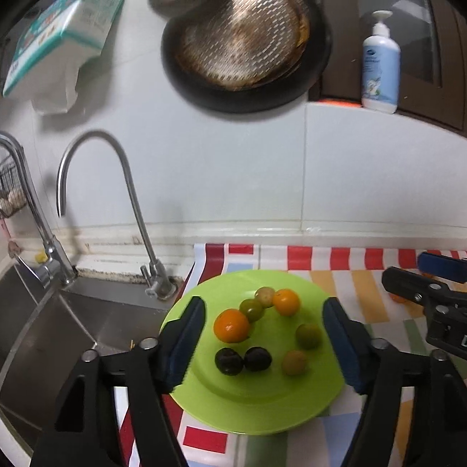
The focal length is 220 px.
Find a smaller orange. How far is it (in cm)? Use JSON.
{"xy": [285, 300], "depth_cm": 25.3}
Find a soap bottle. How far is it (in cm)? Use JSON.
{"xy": [375, 75], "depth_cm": 22.3}
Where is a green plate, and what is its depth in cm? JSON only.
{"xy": [261, 402], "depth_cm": 17.2}
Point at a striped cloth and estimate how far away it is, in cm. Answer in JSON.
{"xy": [349, 274], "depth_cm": 33.2}
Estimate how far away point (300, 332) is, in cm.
22.2
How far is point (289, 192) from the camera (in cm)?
33.0
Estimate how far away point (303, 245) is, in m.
0.36
